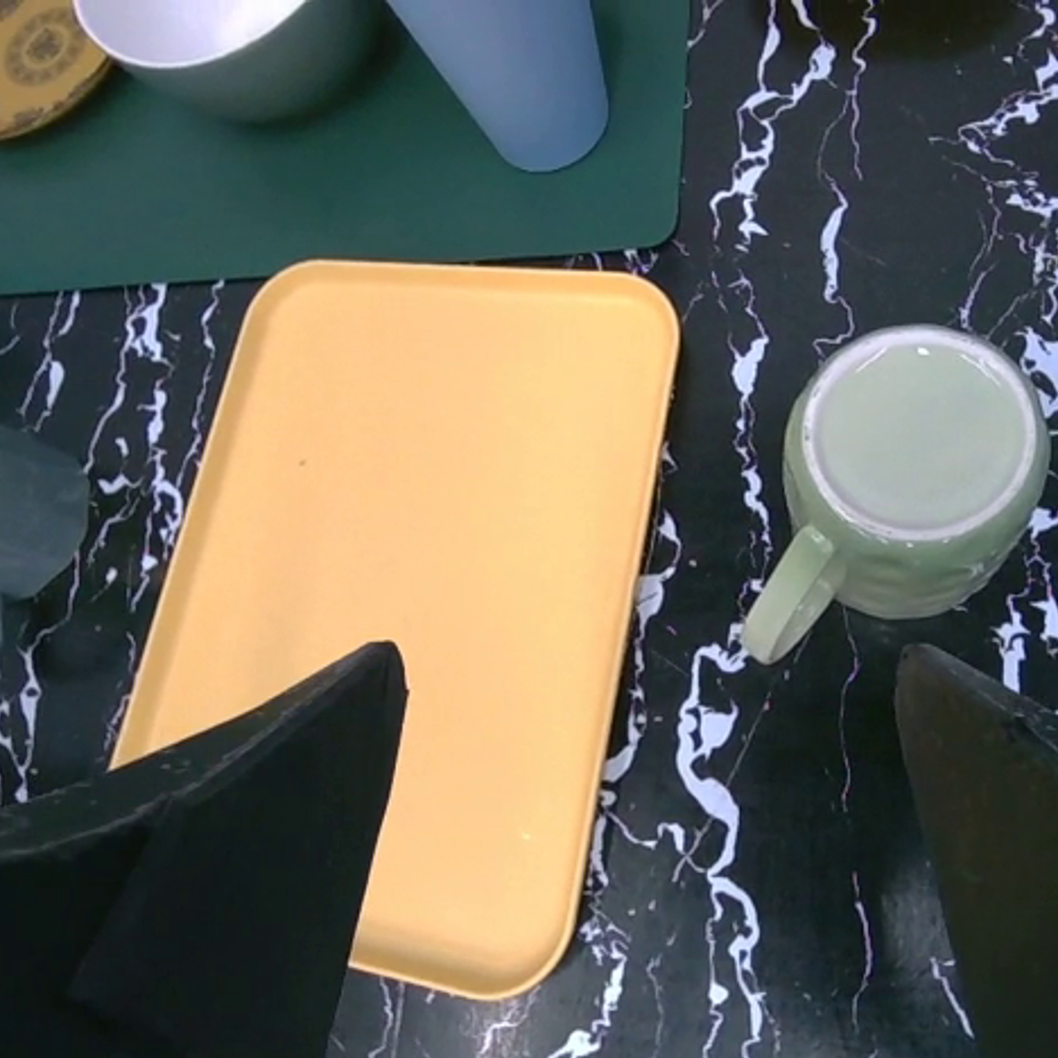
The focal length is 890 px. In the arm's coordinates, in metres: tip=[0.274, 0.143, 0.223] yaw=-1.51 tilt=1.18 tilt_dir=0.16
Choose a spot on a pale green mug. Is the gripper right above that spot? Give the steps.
Pale green mug: pixel (916, 446)
Going straight down, the gripper lands at: (775, 756)
Offset right in the image ~ 0.056 m
Offset up in the image ~ 0.087 m
Image right, in the arm's axes = (cos(yaw), sin(yaw)) = (cos(-1.51), sin(-1.51)) = (0.061, -0.998)
Image up, in the arm's axes = (-sin(yaw), cos(yaw)) = (0.998, 0.061)
Move = offset right * image right + offset up * image up = 0.056 * (0.061, -0.998) + 0.087 * (0.998, 0.061) = (0.090, -0.051) m
Target = tip + move = (0.274, 0.143) + (0.090, -0.051) = (0.364, 0.092) m
Distance to move = sqrt(0.090**2 + (-0.051)**2) = 0.103 m
Lined up (within 0.02 m)? 0.103 >= 0.02, so no
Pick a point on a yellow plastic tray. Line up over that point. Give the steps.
Yellow plastic tray: pixel (430, 469)
Going straight down, the gripper lands at: (775, 756)
Offset right in the image ~ -0.150 m
Offset up in the image ~ 0.130 m
Image right, in the arm's axes = (cos(yaw), sin(yaw)) = (cos(-1.51), sin(-1.51)) = (0.061, -0.998)
Image up, in the arm's axes = (-sin(yaw), cos(yaw)) = (0.998, 0.061)
Move = offset right * image right + offset up * image up = -0.150 * (0.061, -0.998) + 0.130 * (0.998, 0.061) = (0.121, 0.158) m
Target = tip + move = (0.274, 0.143) + (0.121, 0.158) = (0.395, 0.301) m
Distance to move = sqrt(0.121**2 + 0.158**2) = 0.199 m
Lined up before moving (within 0.02 m)? 0.199 >= 0.02, so no
